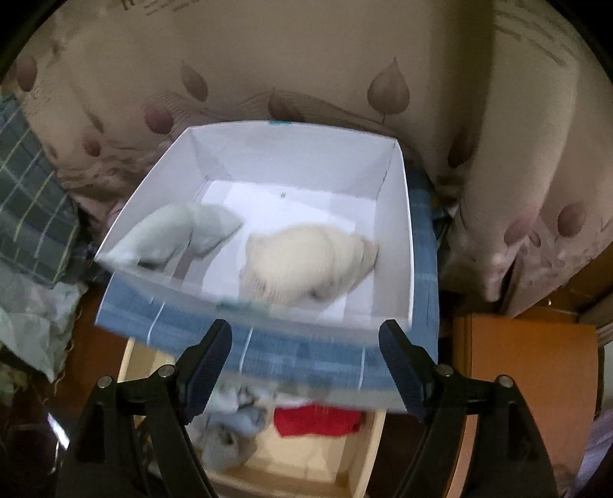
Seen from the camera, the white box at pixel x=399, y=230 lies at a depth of 0.21 metres.
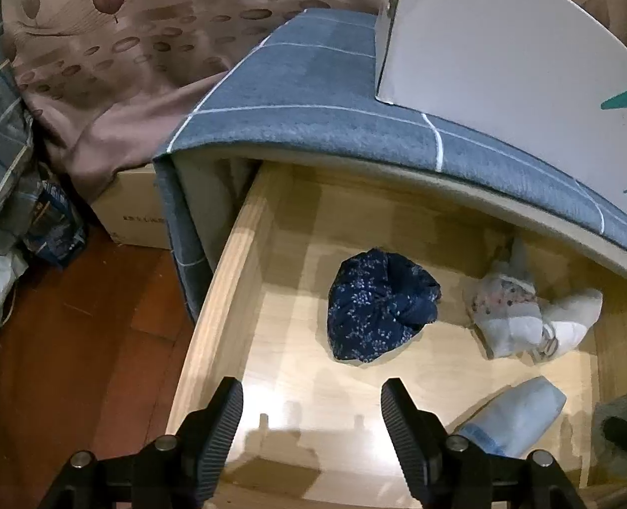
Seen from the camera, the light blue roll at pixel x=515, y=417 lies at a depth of 0.16 metres.
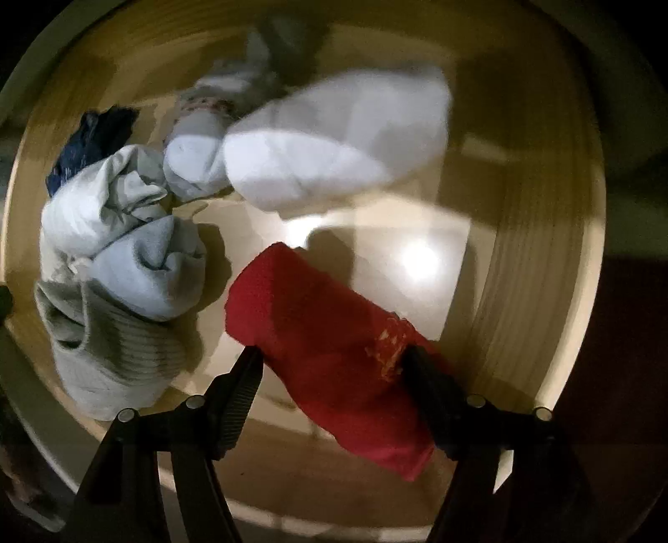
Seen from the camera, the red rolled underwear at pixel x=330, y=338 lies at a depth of 0.10 metres.
